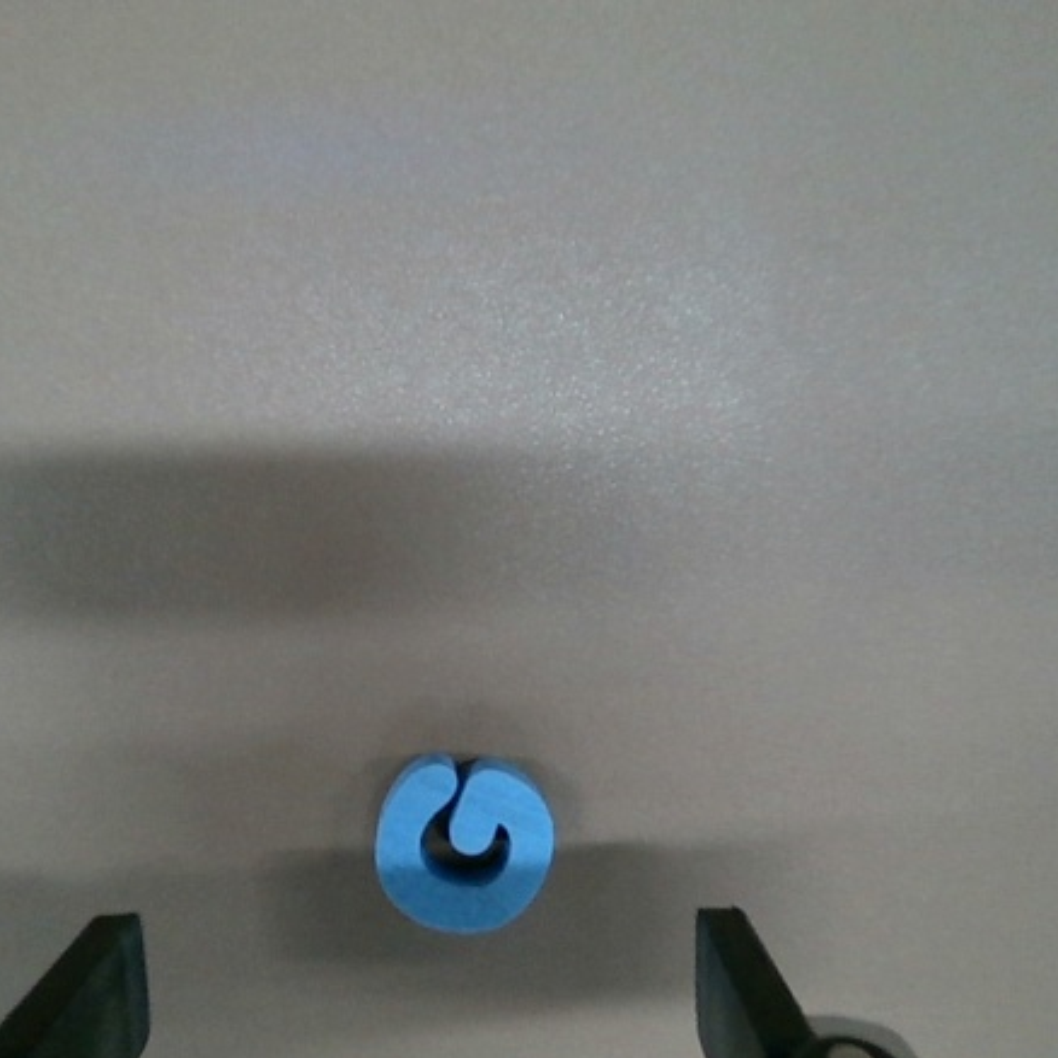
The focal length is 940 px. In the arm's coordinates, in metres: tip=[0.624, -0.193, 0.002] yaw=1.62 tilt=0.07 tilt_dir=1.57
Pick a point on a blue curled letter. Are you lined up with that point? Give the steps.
Blue curled letter: pixel (467, 841)
Spot straight below the gripper: (422, 923)
Offset right in the picture ≈ 0.009 m
Offset up in the picture ≈ 0.016 m
Picture right, in the arm's axes = (cos(yaw), sin(yaw)) = (cos(1.62), sin(1.62)) = (-0.049, 0.999)
Picture up, in the arm's axes = (-sin(yaw), cos(yaw)) = (-0.999, -0.049)
Move = offset right × picture right + offset up × picture up = 0.009 × (-0.049, 0.999) + 0.016 × (-0.999, -0.049) = (-0.016, 0.008) m
Target = tip + move = (0.624, -0.193) + (-0.016, 0.008) = (0.608, -0.185) m
Length of the move = √((-0.016)² + 0.008²) = 0.018 m
Lined up (within 0.02 m)? 0.018 < 0.02, so yes
